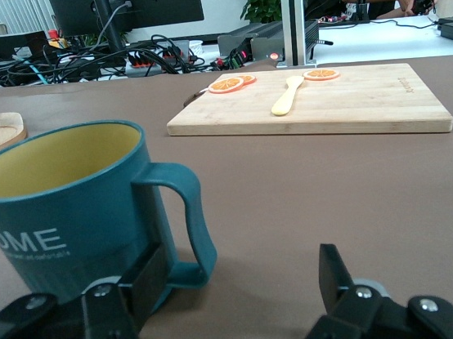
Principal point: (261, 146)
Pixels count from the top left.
Operator: from the fingertips to the cup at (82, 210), what's the x, y, z offset in centimeters? axes are x right, y down, z forward.
Robot: (-6.6, -3.5, -3.1)
